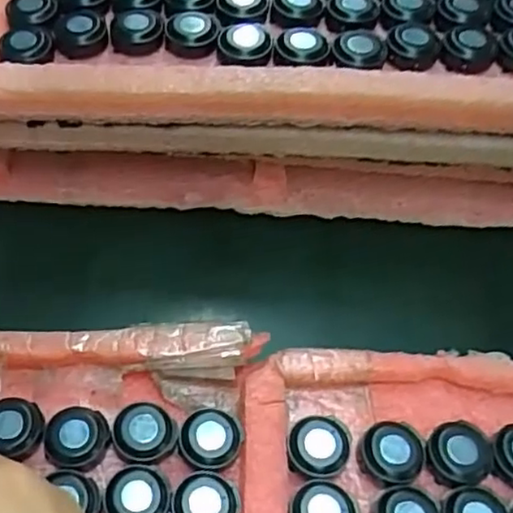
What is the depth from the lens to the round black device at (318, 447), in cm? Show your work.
Edges: (287, 447), (350, 447)
Actual size across the view: about 3.0 cm
Apparent size = 350 - 287 = 63 px
Focal length: about 650 px
Depth = focal length * actual size / apparent size = 650 * 3.0 / 63 = 31.0 cm
